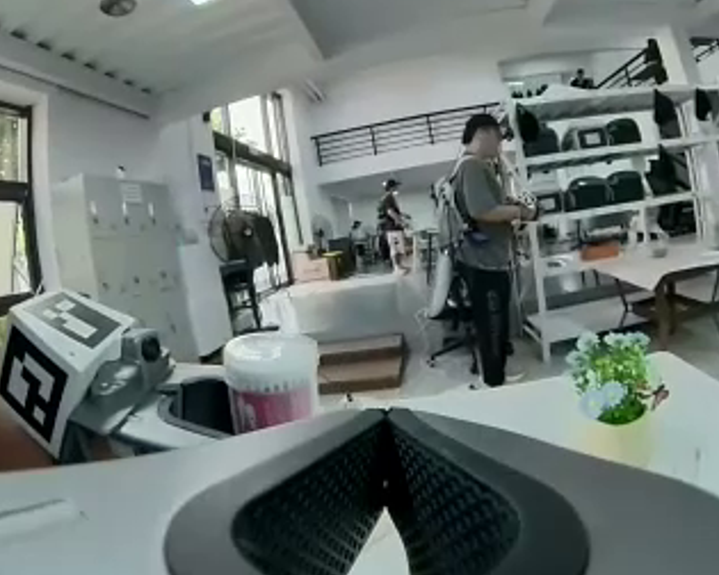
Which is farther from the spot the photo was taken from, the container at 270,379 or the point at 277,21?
The point at 277,21

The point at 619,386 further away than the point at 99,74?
No

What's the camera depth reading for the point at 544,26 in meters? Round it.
About 2.2 metres

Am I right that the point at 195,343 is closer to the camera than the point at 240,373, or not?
No

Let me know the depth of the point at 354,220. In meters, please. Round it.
About 5.0 metres

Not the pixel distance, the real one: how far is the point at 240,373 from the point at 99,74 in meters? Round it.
About 3.6 metres

